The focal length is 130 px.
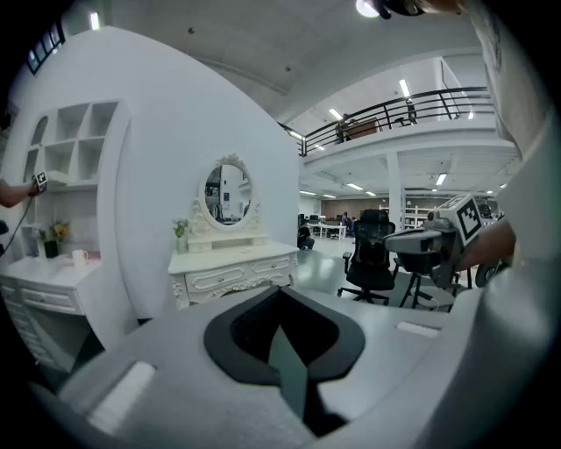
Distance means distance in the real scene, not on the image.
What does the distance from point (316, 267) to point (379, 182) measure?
414.9cm

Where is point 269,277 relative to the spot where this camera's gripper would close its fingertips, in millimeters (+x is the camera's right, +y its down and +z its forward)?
(-105, 409, 940)

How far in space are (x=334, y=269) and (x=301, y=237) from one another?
89.02 inches

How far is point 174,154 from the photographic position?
90.8 cm

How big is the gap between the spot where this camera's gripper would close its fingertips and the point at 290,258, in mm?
1076

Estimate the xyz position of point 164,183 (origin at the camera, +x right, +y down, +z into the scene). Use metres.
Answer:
(-0.994, -0.326, 0.888)

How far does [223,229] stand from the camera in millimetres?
1192

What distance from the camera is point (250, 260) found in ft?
3.055

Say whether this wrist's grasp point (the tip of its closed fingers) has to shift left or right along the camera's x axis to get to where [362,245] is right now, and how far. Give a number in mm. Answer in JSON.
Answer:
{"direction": "right", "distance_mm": 1076}

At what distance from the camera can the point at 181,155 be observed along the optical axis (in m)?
0.944

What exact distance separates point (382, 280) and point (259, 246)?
1.362 metres

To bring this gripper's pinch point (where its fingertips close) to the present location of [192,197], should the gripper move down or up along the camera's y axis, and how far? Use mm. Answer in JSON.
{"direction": "up", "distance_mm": 269}

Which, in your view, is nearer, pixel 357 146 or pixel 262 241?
pixel 262 241

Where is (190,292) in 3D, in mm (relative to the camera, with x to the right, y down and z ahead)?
(-565, 440, 675)

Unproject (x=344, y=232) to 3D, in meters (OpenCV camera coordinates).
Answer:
(2.867, 0.490, 5.621)

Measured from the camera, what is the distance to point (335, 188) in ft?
17.320

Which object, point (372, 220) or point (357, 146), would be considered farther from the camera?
point (357, 146)

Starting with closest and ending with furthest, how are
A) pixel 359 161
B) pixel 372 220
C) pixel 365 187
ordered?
pixel 372 220 → pixel 359 161 → pixel 365 187

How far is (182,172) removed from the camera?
968 mm

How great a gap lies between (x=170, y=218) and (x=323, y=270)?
8.346 feet

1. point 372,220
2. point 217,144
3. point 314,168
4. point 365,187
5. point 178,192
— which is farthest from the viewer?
point 365,187

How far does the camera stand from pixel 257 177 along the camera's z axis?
1401 mm

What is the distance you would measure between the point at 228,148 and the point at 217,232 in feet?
2.771

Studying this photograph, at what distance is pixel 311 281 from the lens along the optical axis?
204.3cm

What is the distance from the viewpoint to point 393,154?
200.3 centimetres

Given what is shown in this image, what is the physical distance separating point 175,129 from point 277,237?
1.570 m
